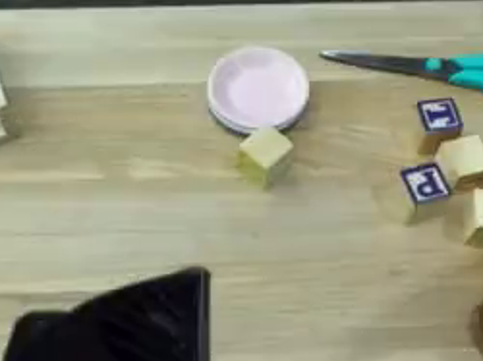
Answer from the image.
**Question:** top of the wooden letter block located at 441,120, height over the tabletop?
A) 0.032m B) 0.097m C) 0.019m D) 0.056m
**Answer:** A

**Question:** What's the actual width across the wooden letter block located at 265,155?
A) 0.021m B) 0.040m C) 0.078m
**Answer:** B

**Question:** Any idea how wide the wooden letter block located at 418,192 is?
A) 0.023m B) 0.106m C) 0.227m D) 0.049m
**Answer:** D

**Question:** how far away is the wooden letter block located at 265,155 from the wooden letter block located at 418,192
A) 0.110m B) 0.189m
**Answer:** A

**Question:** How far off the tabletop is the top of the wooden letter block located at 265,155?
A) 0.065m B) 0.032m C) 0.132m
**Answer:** B

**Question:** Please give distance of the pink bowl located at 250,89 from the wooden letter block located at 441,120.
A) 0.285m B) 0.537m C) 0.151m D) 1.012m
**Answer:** C

